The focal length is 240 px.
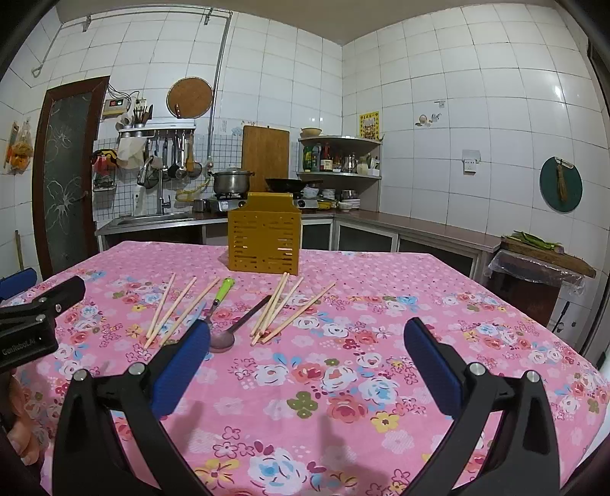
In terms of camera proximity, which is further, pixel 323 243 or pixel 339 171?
pixel 339 171

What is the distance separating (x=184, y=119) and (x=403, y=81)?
6.008 feet

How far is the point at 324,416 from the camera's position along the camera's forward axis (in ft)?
0.543

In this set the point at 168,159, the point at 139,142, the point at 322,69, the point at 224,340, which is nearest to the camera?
the point at 224,340

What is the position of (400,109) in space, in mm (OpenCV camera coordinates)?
(817, -1211, 1637)

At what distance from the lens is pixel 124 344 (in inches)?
8.18

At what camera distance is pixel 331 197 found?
2.133m

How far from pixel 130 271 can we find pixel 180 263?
0.127 meters

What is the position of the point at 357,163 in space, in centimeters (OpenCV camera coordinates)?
(43.9, -75.0, 188.7)

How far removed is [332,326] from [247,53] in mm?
2258

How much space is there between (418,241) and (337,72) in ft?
7.061

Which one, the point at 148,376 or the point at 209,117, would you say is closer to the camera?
the point at 148,376

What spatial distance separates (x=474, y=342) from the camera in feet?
0.828

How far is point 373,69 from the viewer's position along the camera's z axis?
173.8 centimetres

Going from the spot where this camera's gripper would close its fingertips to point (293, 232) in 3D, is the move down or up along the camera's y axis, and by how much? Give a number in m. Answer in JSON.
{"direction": "up", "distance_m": 0.073}

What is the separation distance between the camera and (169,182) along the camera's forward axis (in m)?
1.446

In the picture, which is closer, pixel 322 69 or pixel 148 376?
pixel 148 376

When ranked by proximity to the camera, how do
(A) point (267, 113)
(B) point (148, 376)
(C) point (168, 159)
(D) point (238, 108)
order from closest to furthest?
(B) point (148, 376), (C) point (168, 159), (D) point (238, 108), (A) point (267, 113)

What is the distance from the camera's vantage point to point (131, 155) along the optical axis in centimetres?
113.7

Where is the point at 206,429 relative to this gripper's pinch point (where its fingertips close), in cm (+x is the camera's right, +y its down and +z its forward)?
(-8.2, 10.8, 0.8)

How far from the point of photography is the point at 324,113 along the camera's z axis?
6.867 feet

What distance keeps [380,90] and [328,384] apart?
92.29 inches

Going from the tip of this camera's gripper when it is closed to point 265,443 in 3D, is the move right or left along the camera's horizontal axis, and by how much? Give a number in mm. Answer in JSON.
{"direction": "left", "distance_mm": 32}

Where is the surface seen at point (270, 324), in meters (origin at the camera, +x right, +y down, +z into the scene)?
(-0.048, 0.101, 0.306)

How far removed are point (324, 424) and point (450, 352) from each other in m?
0.142

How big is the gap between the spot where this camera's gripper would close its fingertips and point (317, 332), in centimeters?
18.2

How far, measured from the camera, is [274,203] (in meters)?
0.535
